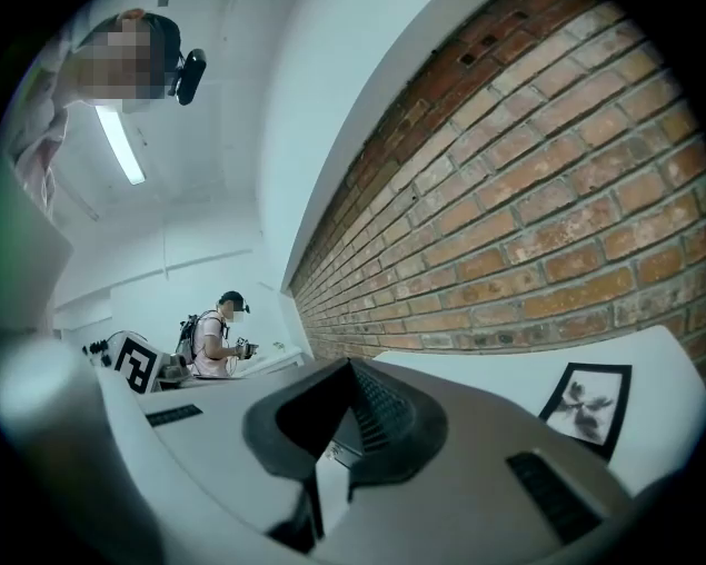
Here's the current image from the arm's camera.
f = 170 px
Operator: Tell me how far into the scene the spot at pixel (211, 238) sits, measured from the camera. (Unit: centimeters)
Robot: about 190.2 cm
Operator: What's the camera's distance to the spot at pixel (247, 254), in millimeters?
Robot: about 2088 mm
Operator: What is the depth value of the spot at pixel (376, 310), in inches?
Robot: about 26.4 in
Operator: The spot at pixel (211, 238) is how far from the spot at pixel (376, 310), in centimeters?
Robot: about 251.1 cm
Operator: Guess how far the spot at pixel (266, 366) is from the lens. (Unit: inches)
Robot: about 45.2 in
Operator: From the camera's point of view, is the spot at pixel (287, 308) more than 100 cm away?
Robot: yes
